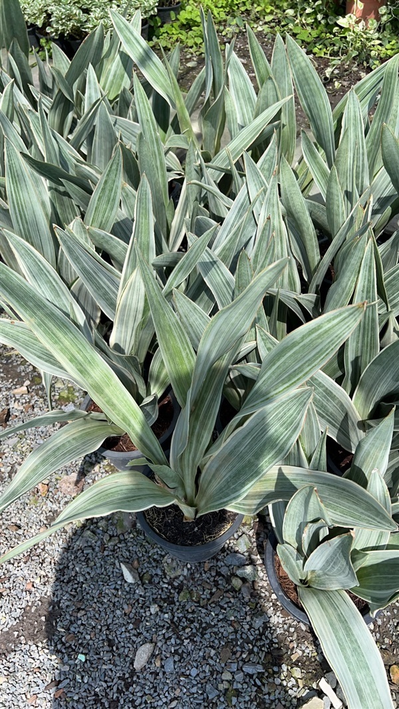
Estimate the actual length of the black plastic pot @ (281, 592). Measure in centimetres. Number only.

17.6

Which one is more in the foreground, the silver snake plant leaf @ (169, 335) or the variegated green leaf @ (312, 98)?

silver snake plant leaf

need distance the silver snake plant leaf @ (169, 335) to the variegated green leaf @ (312, 98)
Measure in centimetres. Number only.

60.7

